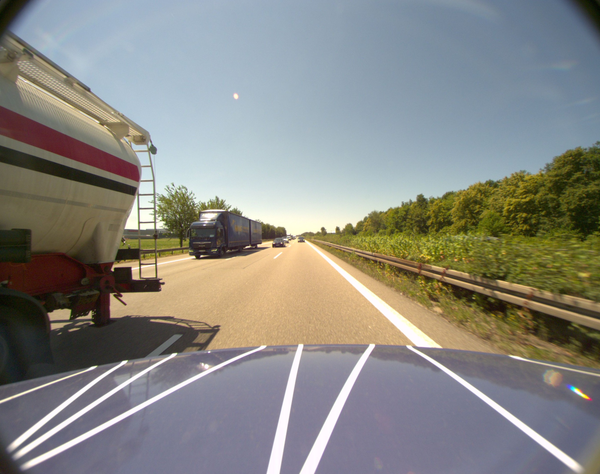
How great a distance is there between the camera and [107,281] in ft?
11.5

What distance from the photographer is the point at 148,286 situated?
4327mm

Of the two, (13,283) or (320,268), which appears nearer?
(13,283)

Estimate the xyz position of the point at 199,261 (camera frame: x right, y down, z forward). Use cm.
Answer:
(-733, 163, 1524)

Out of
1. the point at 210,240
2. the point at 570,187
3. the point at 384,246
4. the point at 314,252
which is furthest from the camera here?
the point at 570,187

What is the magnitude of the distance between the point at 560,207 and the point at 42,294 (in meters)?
49.7

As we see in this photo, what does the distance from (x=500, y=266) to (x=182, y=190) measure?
36.8m

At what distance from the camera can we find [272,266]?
1193cm

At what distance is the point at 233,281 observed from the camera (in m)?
8.08

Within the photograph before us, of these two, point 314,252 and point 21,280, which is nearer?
point 21,280

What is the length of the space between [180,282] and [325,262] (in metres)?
7.76

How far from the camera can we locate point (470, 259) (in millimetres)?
4585

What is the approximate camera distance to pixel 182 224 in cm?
3261

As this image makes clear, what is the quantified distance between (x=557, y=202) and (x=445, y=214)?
30.3 meters

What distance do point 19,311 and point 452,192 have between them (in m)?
74.8

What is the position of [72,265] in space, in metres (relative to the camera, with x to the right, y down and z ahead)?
(-3.27, 0.37, 3.01)

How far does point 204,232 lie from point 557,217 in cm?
4855

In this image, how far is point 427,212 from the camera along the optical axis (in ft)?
218

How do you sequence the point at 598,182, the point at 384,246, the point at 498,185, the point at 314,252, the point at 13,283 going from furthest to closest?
the point at 498,185
the point at 598,182
the point at 314,252
the point at 384,246
the point at 13,283

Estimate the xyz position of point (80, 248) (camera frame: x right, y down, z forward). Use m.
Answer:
(-3.15, 0.14, 3.01)

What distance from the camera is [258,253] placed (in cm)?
2104

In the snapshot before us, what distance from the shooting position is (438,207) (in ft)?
191

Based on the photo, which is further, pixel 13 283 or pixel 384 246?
pixel 384 246
